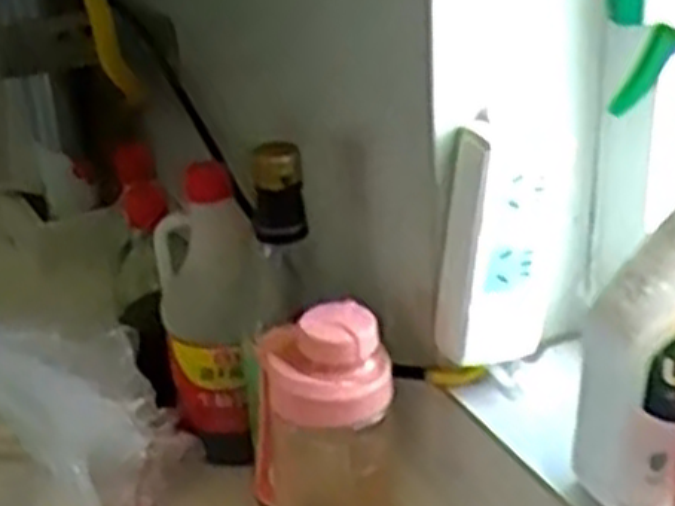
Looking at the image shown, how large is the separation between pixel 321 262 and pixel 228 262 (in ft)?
0.369

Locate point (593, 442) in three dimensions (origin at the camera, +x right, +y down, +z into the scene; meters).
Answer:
(0.119, 0.088, 0.511)

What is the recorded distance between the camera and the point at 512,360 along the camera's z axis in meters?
0.618

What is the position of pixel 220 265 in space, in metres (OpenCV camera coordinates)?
(-0.080, 0.009, 0.762)

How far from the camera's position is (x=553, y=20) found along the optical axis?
0.574m

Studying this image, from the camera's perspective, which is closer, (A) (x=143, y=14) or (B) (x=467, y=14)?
(B) (x=467, y=14)

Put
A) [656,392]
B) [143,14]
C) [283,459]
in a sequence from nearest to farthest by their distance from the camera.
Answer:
[656,392] → [283,459] → [143,14]

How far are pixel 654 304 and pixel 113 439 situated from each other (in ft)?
1.247

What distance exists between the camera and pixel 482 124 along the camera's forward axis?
570 mm

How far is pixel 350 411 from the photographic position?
23.26 inches

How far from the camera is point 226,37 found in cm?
96.3

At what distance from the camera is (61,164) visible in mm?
1070

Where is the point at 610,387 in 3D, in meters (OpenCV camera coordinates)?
(0.122, 0.060, 0.497)

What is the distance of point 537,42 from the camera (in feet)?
1.888

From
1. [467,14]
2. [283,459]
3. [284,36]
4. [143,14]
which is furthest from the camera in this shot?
[284,36]

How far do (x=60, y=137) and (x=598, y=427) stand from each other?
661mm

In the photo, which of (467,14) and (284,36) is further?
(284,36)

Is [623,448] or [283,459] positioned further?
[283,459]

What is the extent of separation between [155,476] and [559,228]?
0.995 feet

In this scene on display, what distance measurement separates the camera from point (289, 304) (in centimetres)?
65.7

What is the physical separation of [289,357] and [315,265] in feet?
0.276

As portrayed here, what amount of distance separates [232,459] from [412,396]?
0.595 ft

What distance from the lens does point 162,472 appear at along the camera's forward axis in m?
0.714
